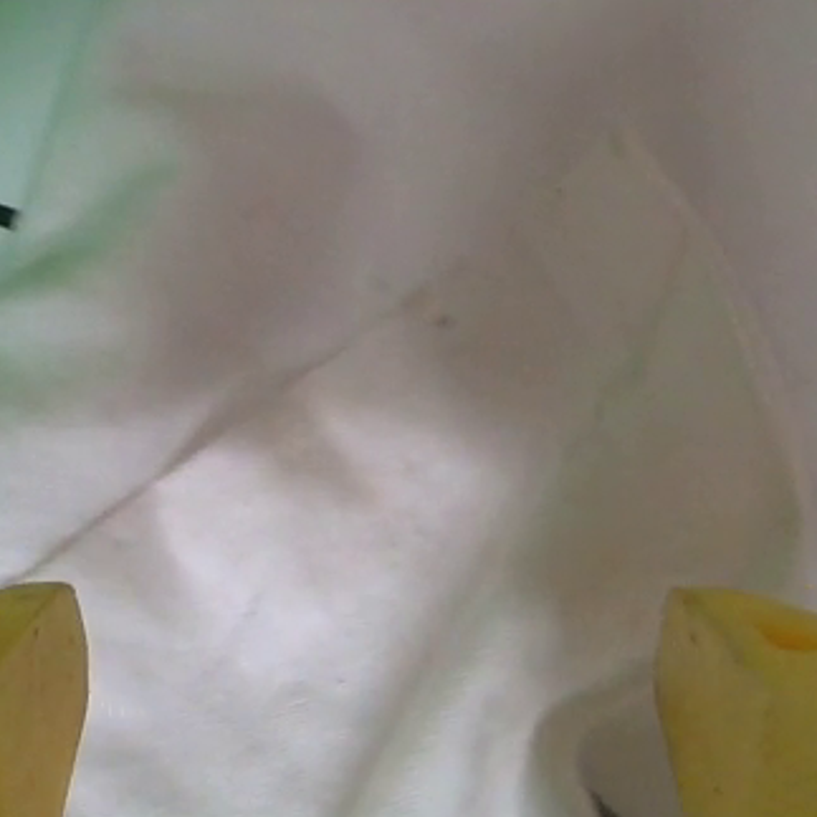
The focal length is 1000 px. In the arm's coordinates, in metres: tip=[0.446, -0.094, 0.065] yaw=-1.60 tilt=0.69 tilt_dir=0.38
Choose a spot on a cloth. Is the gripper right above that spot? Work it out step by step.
Cloth: at (603, 175)
Spot straight below the gripper: (487, 565)
Offset right in the picture ≈ 0.019 m
Offset up in the picture ≈ 0.057 m
Picture right, in the arm's axes = (cos(yaw), sin(yaw)) = (cos(-1.60), sin(-1.60)) = (-0.029, -1.000)
Picture up, in the arm's axes = (-sin(yaw), cos(yaw)) = (1.000, -0.029)
Move = offset right × picture right + offset up × picture up = 0.019 × (-0.029, -1.000) + 0.057 × (1.000, -0.029) = (0.056, -0.021) m
New position = tip + move = (0.446, -0.094) + (0.056, -0.021) = (0.502, -0.115) m
Length of the move = √(0.056² + (-0.021)²) = 0.060 m
Lined up (within 0.02 m)? 0.060 ≥ 0.02, so no
